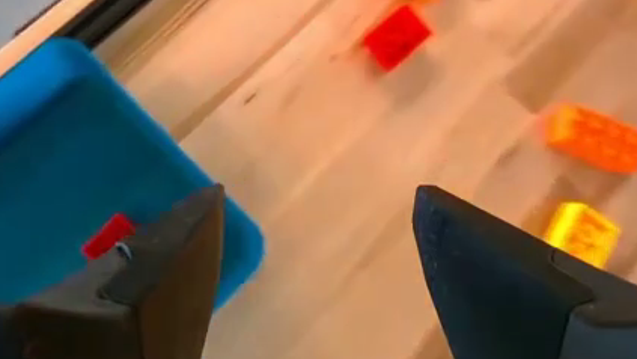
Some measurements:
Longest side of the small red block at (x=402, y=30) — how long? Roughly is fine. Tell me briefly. around 47 mm
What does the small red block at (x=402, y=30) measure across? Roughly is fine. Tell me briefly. Approximately 32 mm.
